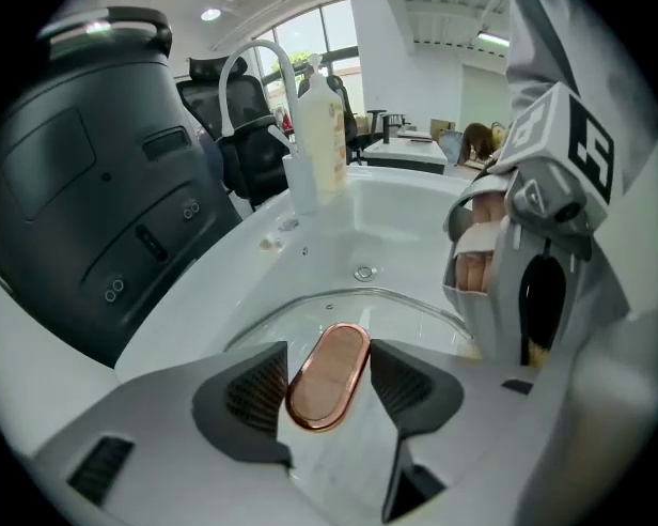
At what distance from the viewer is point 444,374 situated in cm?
5.6

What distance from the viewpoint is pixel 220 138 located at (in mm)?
397

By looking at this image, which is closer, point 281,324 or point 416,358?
point 416,358

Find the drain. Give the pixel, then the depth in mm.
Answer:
[363, 273], 406 mm

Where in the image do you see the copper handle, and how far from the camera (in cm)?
(326, 376), 9.6 cm

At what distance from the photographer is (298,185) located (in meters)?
0.282

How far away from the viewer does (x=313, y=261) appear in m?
0.324

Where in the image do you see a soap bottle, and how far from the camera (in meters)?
[326, 129], 0.280 meters

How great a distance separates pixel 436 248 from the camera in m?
0.399

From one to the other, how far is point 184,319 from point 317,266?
25.3 cm

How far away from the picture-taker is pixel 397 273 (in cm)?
38.8

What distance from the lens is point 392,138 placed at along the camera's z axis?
1.052 m

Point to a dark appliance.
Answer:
[93, 174]

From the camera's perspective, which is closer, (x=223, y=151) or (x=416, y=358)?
(x=416, y=358)

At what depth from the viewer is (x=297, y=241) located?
0.278 m

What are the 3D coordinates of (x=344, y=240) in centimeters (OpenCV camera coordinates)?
(4.2, -6.2, 43.2)

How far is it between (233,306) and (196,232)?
26.1 cm

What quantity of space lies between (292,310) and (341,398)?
0.558ft

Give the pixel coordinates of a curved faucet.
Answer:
(290, 76)

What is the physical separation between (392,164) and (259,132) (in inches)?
24.49

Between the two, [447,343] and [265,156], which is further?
[265,156]

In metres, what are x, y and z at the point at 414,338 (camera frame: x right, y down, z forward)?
(0.148, 0.130, 0.244)
